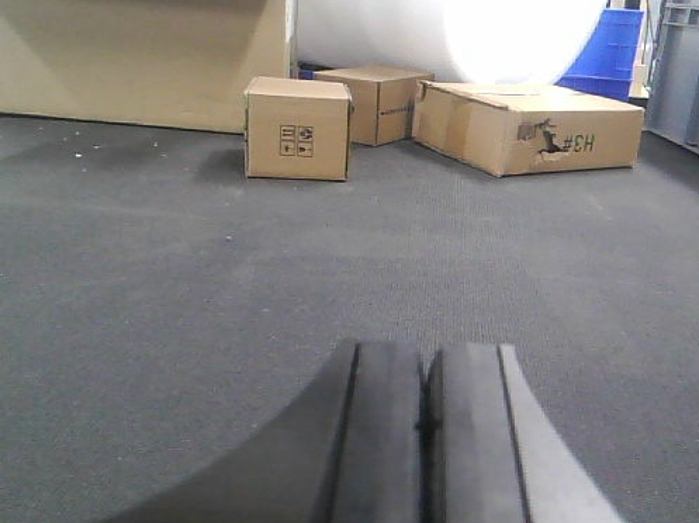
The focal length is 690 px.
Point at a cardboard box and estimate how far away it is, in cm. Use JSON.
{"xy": [498, 128], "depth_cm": 87.0}
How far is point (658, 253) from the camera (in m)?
0.65
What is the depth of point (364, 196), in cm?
74.7
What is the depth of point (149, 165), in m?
0.79
